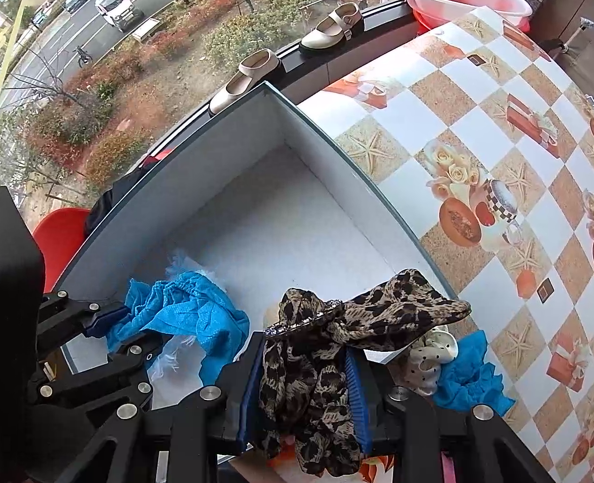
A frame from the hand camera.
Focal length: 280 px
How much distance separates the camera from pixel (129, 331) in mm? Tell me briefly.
Roughly 154 mm.

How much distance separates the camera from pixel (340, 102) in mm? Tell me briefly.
Roughly 288 mm.

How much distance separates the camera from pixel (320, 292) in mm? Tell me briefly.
Roughly 255 mm.

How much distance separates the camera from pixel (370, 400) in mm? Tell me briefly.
Roughly 68 mm.

